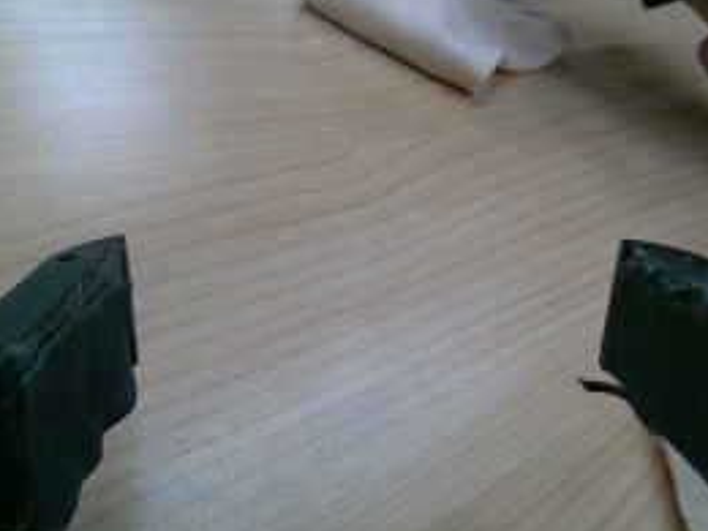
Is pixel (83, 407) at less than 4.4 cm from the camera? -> nope
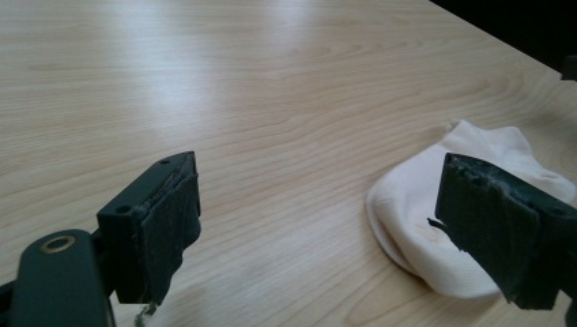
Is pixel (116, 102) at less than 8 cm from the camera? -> nope
